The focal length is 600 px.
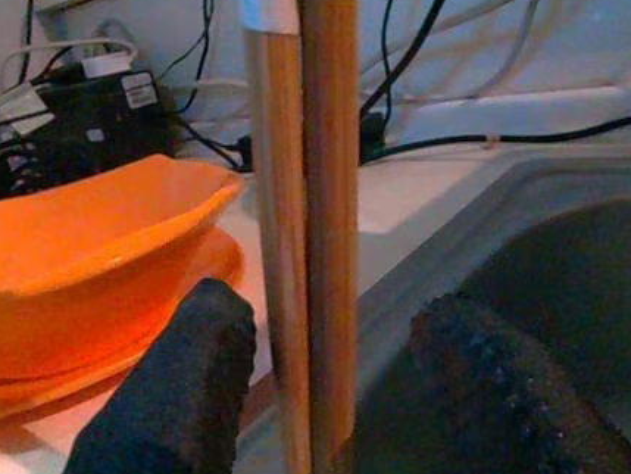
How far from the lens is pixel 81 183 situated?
36.1 cm

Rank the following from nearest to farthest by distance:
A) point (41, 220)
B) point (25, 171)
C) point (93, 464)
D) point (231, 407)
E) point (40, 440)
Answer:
point (93, 464) < point (231, 407) < point (40, 440) < point (41, 220) < point (25, 171)

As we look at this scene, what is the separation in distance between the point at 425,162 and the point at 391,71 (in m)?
0.09

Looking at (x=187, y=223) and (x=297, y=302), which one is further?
(x=187, y=223)

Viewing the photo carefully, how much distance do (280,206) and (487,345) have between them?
0.04m

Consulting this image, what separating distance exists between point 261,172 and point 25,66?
77.7 cm

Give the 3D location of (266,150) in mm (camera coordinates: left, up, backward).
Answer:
(7, 12, -82)

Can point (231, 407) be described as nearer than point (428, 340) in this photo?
Yes

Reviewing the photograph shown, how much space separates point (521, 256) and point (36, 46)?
65.3 cm

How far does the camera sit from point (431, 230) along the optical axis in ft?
1.15

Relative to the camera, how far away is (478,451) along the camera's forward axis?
77 millimetres

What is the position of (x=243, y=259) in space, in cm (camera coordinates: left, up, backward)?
(4.0, -1.3, -32.5)

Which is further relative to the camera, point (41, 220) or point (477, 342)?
point (41, 220)

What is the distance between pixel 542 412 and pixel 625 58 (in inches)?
17.25

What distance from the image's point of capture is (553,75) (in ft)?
1.52

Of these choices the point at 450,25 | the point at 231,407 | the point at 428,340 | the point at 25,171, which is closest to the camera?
the point at 231,407

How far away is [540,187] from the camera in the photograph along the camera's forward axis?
0.38 metres

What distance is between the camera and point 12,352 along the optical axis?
21.4cm

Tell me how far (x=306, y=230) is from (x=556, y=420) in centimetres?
4.1

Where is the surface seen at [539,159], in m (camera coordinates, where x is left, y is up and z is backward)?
(-0.157, 0.054, -0.419)

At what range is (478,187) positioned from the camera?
40.3cm

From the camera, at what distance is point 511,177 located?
15.84 inches

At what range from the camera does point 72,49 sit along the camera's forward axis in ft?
2.46
